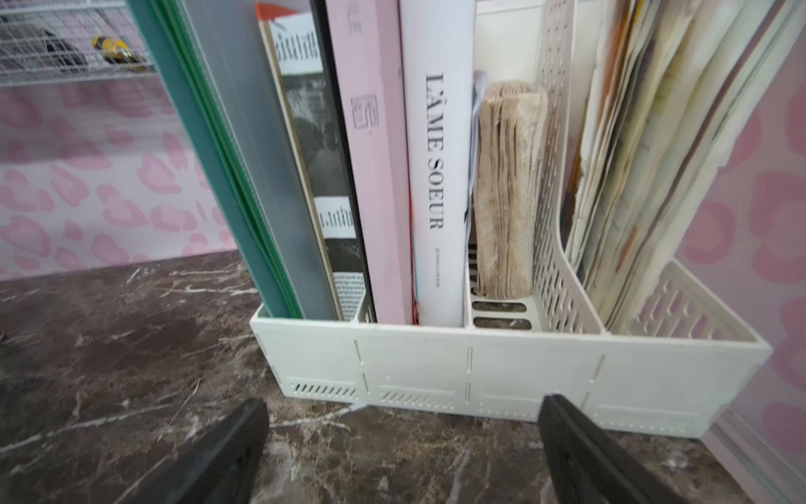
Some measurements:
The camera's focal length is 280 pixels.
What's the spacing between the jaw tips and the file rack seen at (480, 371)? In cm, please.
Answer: 12.0 centimeters
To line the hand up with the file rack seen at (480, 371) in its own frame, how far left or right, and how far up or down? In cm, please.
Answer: 5.5 centimeters to the right, 7.0 centimeters down
